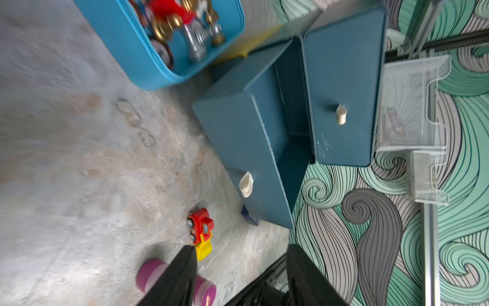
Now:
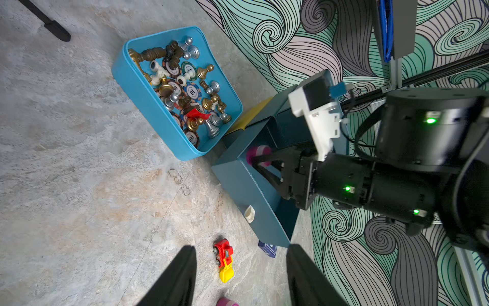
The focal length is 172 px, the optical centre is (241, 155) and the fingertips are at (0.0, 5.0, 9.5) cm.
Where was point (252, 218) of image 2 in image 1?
[250, 191]
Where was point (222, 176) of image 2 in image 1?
[209, 122]
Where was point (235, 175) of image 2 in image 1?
[235, 121]
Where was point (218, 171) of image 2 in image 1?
[204, 111]
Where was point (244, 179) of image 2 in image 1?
[249, 131]
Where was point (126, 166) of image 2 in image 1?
[10, 73]
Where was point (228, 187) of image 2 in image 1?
[217, 141]
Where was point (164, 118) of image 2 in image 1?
out of view
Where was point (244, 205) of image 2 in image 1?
[238, 171]
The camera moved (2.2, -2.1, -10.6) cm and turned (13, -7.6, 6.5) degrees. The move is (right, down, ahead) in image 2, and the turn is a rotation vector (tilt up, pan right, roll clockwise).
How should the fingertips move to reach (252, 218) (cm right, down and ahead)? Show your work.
In image 1: (250, 191)
Lens distortion: small
With the camera's turn undone = (250, 191) rotated by (-13, 7.6, -6.5) degrees = (282, 233)
Disparity in x = 282 - 252 = 30 px
Pixels from centre = 282 - 241 = 41 px
Depth = (focal length · move right - pixels from centre · move ahead) / disparity = (172 · 2.2 - 41 · (-10.6)) / 30 = (378.4 - (-434.6)) / 30 = 813 / 30 = 27.1 cm
Right of the camera ≈ 1.8 cm
Down from the camera ≈ 9.3 cm
Offset = (right, down, depth) - fingertips = (1.8, 9.3, 27.1) - (0.0, 5.0, 9.5) = (1.8, 4.3, 17.6) cm
Between the fingers? no
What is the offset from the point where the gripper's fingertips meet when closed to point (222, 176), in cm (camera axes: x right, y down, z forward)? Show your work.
In image 1: (209, 122)
Lens distortion: small, but non-square pixels can throw off triangulation
Depth ≈ 28.2 cm
Right of the camera ≈ -3.1 cm
Down from the camera ≈ 3.2 cm
Offset = (right, down, depth) - fingertips = (-3.1, 3.2, 28.2) - (0.0, 5.0, 9.5) = (-3.1, -1.8, 18.7) cm
Between the fingers? no
